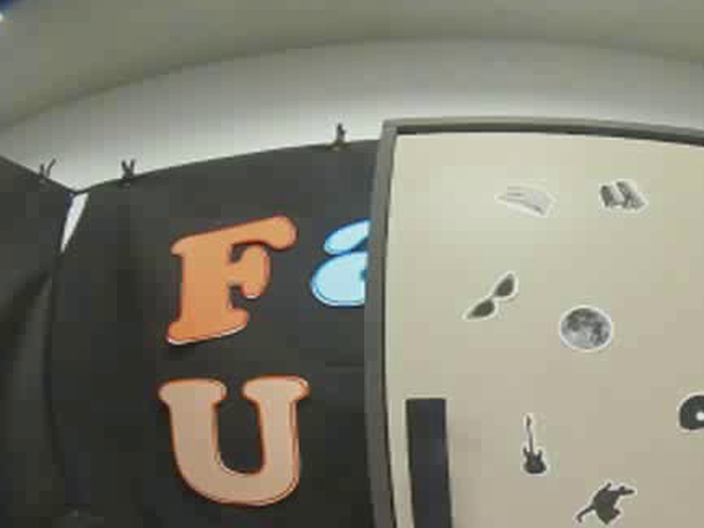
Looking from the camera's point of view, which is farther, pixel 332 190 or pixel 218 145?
pixel 218 145

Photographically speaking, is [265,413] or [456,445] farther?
[265,413]

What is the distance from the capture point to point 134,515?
3.593 ft

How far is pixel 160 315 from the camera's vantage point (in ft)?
4.126

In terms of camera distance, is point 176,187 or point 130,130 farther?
point 130,130

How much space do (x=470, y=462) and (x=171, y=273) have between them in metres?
1.073

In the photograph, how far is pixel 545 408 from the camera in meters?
0.402

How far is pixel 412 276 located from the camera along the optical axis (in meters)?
0.471

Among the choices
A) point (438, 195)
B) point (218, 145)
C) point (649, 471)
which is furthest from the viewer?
point (218, 145)

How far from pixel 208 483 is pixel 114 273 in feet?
2.233

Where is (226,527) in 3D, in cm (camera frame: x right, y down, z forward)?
(-32.9, 64.2, 103.5)

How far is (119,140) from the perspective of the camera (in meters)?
2.026

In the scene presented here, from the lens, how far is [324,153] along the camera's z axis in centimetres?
129.8

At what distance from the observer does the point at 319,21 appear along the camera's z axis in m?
1.970

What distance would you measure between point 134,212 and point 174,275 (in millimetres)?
303

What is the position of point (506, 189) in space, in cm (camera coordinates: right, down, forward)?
(14.3, -8.6, 48.7)

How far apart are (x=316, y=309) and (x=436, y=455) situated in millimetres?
749

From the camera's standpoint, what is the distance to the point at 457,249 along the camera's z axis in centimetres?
47.2

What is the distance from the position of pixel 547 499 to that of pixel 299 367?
0.773 meters

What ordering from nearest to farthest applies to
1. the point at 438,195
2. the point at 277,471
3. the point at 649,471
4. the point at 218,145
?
1. the point at 649,471
2. the point at 438,195
3. the point at 277,471
4. the point at 218,145

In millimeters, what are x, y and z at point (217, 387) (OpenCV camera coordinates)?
(-320, 297, 1145)

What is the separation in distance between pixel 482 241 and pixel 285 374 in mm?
743

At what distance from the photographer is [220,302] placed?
121.8cm
